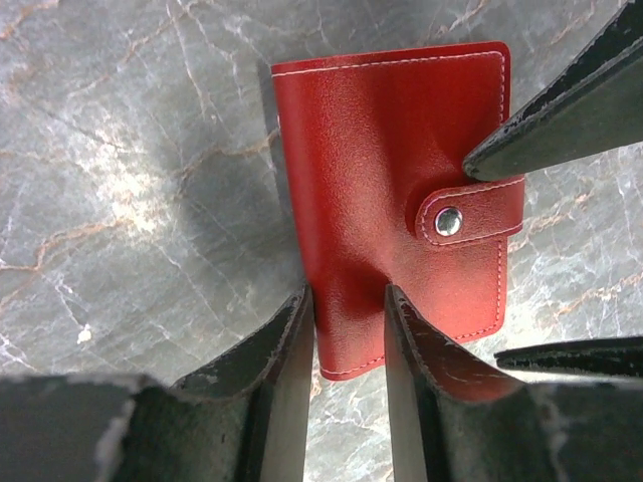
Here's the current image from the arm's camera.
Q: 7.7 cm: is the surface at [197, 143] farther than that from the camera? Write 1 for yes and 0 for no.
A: 1
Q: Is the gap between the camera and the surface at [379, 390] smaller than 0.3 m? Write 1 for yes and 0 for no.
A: 1
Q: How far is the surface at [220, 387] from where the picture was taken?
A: Along the camera's viewing axis, the surface at [220, 387] is 7.1 cm out.
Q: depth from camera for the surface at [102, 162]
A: From where the picture was taken, the surface at [102, 162] is about 12.8 cm away.
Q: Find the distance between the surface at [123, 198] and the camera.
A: From the lens, the surface at [123, 198] is about 13.3 cm away.
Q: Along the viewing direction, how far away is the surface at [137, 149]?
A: The distance from the camera to the surface at [137, 149] is 12.9 cm.
